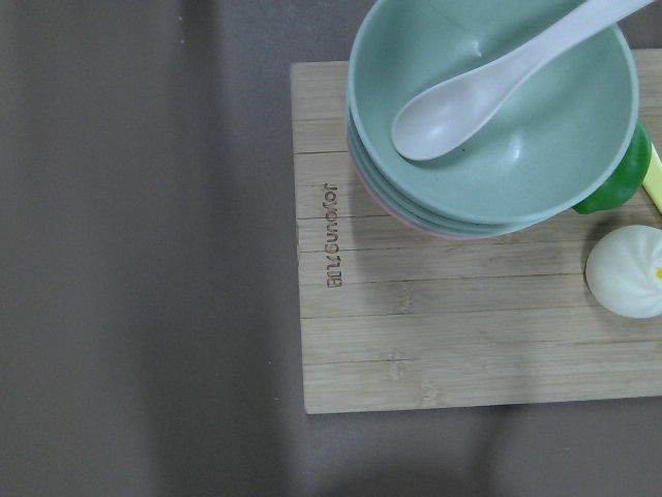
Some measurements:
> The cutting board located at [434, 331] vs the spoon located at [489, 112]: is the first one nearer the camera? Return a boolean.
False
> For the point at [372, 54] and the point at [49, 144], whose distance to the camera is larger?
The point at [49, 144]
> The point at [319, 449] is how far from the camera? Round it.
33 cm
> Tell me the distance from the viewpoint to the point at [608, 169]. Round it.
22 cm
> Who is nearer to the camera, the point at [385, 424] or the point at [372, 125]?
The point at [372, 125]
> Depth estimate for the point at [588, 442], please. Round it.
33 cm
